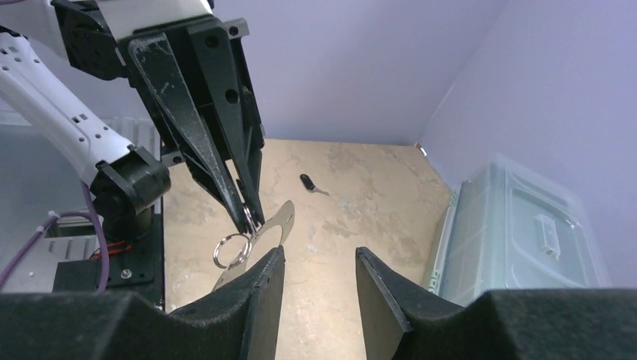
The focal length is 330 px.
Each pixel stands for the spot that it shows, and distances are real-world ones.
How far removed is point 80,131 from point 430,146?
2.885 ft

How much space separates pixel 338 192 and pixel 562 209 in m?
0.43

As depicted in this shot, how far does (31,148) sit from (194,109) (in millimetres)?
573

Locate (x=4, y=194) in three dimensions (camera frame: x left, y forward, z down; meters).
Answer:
(0.488, 0.491, 0.017)

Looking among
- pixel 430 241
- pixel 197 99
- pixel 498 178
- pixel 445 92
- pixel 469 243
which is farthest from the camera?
pixel 445 92

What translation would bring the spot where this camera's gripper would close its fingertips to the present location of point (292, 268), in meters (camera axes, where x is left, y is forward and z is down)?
(0.052, 0.417, 0.110)

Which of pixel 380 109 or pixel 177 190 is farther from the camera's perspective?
pixel 380 109

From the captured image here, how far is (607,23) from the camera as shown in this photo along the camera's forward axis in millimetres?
605

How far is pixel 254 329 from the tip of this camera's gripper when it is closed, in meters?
0.07

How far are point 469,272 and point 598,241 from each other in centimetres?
37.7

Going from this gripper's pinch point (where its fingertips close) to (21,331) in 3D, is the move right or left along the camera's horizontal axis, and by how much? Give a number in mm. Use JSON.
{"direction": "left", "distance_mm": 28}

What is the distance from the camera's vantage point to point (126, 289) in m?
0.45

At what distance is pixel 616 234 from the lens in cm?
59.2

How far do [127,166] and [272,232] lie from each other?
0.993 feet

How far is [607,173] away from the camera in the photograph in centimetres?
60.4

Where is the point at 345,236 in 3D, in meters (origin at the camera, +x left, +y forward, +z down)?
(-0.044, 0.655, 0.106)

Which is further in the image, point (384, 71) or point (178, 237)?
point (384, 71)

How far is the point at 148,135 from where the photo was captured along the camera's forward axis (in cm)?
68.3

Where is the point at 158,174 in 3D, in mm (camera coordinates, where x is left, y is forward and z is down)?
(227, 443, -13)

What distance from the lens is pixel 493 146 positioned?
0.82m

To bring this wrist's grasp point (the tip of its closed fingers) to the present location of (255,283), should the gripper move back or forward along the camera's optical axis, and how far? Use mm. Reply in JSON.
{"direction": "back", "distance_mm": 51}

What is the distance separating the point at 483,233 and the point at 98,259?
55.7 cm

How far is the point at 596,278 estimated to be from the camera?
0.45 m

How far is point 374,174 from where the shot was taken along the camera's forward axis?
0.84 m

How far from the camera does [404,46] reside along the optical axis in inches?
30.99

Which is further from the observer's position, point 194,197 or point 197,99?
point 194,197

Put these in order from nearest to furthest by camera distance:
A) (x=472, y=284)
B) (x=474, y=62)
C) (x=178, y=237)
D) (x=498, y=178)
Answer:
(x=472, y=284) → (x=178, y=237) → (x=498, y=178) → (x=474, y=62)
